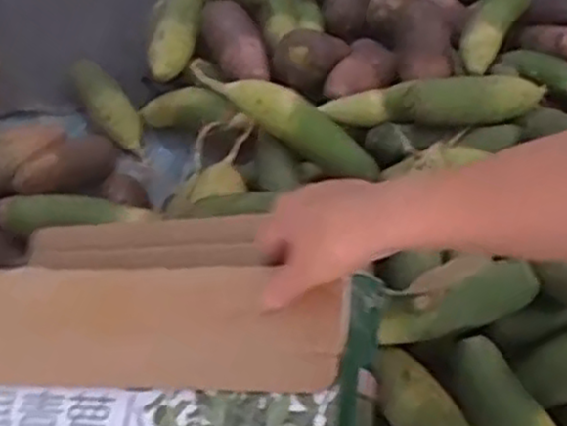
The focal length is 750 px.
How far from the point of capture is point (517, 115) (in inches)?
36.21

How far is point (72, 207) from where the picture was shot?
0.854 m

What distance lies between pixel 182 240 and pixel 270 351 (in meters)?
0.223

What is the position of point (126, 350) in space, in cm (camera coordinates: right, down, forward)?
(-11.6, 10.2, 56.3)

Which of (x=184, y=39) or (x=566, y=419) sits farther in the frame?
(x=184, y=39)

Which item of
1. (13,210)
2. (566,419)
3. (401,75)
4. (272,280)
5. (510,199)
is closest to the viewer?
(510,199)

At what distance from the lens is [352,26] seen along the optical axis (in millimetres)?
1217

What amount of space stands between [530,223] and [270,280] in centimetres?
19.6

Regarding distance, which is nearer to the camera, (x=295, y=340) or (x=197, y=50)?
(x=295, y=340)

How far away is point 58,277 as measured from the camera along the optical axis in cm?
59.9

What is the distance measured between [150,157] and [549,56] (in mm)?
566

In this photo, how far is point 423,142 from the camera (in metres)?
0.889

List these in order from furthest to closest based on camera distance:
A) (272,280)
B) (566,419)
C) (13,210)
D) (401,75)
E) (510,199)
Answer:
(401,75) > (13,210) > (566,419) > (272,280) > (510,199)

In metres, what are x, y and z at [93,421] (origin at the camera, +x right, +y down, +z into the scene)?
(-0.136, 0.149, 0.543)

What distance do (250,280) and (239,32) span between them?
0.617 meters

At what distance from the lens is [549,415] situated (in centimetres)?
67.7

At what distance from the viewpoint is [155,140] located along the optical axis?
1092 millimetres

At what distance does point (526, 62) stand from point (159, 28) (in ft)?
1.696

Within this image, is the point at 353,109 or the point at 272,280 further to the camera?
the point at 353,109

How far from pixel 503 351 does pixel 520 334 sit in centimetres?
2.3

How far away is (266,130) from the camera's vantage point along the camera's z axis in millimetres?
913

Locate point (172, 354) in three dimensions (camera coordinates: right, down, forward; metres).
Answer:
(-0.081, 0.103, 0.552)

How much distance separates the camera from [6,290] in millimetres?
606
